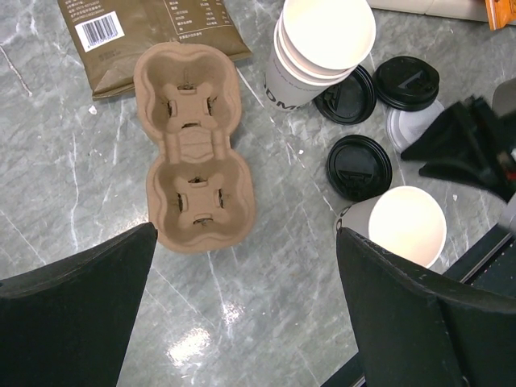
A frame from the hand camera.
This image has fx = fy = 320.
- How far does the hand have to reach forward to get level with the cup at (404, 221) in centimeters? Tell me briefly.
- Still 10.6 centimetres.
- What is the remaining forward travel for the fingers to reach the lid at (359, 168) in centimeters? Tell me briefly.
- About 21.7 centimetres, forward only.
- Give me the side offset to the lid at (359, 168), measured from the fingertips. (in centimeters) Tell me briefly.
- 14.0 centimetres to the right or so.
